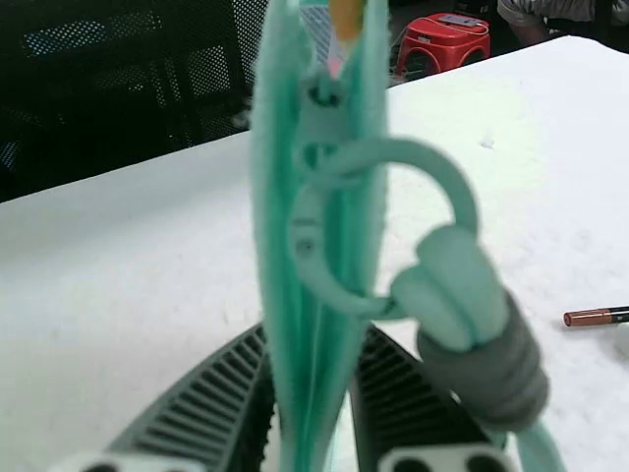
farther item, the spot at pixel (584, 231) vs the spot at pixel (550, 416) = the spot at pixel (584, 231)
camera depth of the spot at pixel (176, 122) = 0.683m
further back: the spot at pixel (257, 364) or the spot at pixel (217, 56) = the spot at pixel (217, 56)
